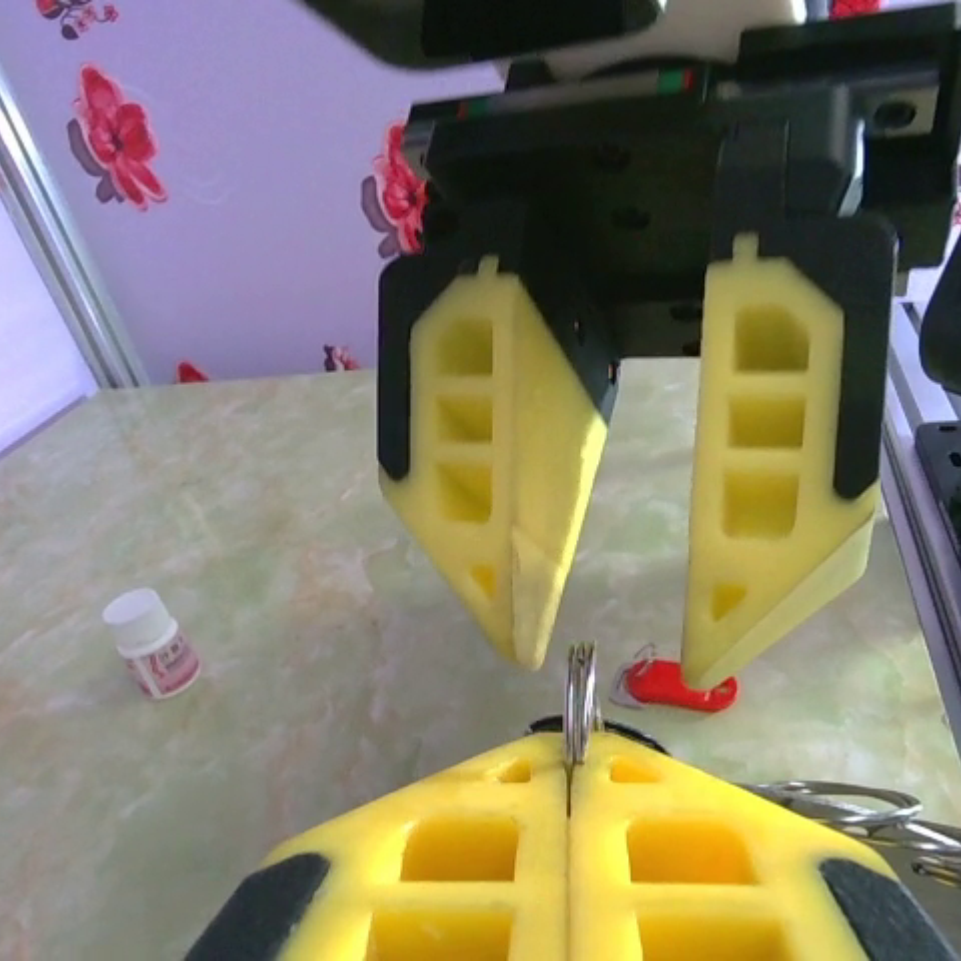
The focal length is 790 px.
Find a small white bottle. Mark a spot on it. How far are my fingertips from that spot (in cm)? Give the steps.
Where the fingertips would meet: pixel (569, 726), depth ≈ 9.5 cm
Small white bottle: pixel (163, 661), depth ≈ 38.1 cm
Ahead = object depth − fingertip depth = 38.1 − 9.5 = 28.6 cm
Right of the fingertips ≈ -19.5 cm
Down from the fingertips ≈ 5.9 cm
Straight-line distance = √(ahead² + right² + down²) = √(28.6² + (-19.5)² + 5.9²) = 35.1 cm
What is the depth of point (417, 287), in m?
0.132
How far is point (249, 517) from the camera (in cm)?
52.9
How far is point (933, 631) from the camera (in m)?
0.354
